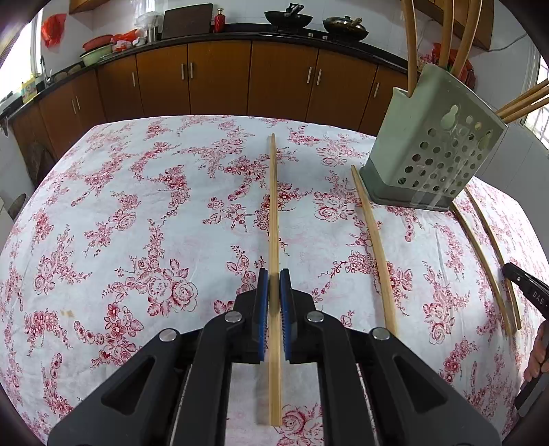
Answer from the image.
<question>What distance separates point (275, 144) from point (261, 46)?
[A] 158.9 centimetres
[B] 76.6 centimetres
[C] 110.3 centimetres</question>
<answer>C</answer>
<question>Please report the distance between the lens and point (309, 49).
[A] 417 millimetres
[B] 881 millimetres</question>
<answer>B</answer>
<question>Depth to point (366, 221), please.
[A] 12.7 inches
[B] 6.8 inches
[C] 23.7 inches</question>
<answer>B</answer>
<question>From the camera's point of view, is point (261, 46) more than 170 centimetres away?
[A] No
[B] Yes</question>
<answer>A</answer>
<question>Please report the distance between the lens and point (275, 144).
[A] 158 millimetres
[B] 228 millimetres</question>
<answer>B</answer>
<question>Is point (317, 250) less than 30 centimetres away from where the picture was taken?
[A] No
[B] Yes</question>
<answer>B</answer>
